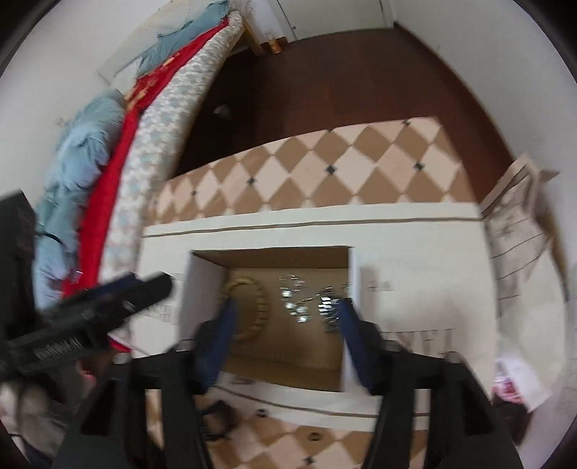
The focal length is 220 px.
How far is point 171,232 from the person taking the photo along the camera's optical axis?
1.177ft

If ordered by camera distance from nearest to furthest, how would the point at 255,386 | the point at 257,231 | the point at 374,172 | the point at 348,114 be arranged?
the point at 255,386 → the point at 374,172 → the point at 257,231 → the point at 348,114

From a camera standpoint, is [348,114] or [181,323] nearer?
[181,323]

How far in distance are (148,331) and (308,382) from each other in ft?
1.001

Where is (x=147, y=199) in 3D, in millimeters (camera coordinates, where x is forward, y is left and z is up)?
(466, 345, 113)

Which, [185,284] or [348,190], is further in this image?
[348,190]

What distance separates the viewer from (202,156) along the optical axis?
1.103 metres

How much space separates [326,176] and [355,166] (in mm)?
42

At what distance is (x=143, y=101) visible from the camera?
652mm

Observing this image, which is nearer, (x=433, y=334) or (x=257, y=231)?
(x=433, y=334)

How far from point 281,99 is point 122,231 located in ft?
3.440

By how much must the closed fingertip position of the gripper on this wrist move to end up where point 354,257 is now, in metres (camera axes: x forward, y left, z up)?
(0.042, -0.053, 0.026)

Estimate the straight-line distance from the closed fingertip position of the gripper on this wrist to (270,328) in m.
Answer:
0.134

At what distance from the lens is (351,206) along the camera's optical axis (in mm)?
257

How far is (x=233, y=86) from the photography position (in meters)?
1.273

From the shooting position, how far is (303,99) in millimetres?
975

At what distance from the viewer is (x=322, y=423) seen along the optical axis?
191 mm

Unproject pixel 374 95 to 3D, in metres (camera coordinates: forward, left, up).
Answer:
(0.835, -0.423, 0.721)

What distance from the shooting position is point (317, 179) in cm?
28.3

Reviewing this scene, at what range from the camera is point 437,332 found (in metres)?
0.182

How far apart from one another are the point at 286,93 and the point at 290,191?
1.070 metres

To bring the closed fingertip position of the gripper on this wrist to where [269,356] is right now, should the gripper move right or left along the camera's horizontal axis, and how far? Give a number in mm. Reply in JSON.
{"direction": "left", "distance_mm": 21}

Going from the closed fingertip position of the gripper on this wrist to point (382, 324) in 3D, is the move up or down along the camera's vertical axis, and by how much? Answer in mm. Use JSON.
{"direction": "down", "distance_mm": 46}

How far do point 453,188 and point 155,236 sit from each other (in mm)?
490

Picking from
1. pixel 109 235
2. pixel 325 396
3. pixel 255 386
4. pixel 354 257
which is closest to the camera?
pixel 354 257

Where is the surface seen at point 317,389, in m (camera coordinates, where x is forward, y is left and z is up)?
(0.145, -0.024, -0.112)

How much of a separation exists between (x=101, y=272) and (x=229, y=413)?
1.374 feet
